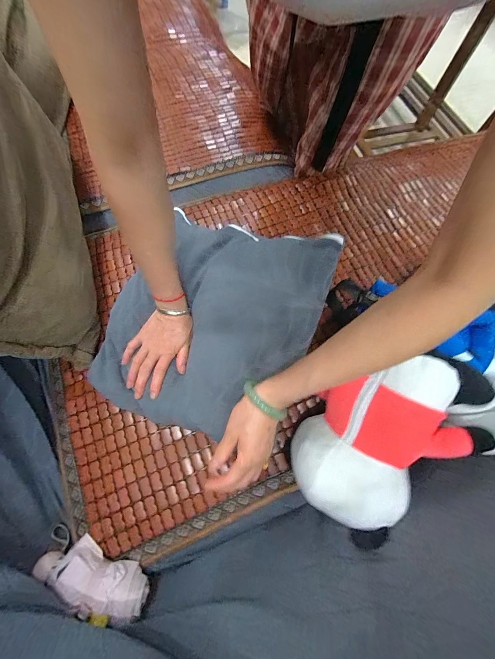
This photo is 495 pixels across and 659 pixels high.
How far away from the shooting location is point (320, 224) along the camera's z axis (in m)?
0.589

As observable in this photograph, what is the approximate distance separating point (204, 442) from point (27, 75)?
3.249 ft

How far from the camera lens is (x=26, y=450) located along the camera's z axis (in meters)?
0.424

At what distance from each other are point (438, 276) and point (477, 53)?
65.78 inches

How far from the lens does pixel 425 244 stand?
1.874ft

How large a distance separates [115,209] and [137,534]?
480 mm

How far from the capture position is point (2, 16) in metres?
0.585

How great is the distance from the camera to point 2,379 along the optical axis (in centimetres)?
44.2

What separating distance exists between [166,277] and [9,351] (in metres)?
0.248

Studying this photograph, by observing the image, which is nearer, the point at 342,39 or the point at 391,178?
the point at 342,39

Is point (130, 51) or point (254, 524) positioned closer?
point (130, 51)

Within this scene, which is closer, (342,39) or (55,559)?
(55,559)

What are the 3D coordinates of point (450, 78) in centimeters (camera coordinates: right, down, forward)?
(96.7, -119.5, 118.2)

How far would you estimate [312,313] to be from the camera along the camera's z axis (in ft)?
1.306

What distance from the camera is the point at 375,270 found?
1.799ft

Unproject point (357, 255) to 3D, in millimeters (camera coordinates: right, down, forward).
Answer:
(248, -168, 561)

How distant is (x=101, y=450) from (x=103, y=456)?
0.010 m

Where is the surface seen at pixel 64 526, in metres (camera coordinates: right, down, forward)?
(-0.299, 0.323, 0.407)

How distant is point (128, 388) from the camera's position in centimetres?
44.1

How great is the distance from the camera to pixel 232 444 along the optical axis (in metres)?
0.313

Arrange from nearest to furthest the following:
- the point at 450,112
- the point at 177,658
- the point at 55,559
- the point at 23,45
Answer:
the point at 177,658 < the point at 55,559 < the point at 23,45 < the point at 450,112

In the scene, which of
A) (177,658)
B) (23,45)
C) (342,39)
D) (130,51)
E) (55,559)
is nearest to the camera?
(130,51)

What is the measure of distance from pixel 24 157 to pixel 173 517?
2.100ft
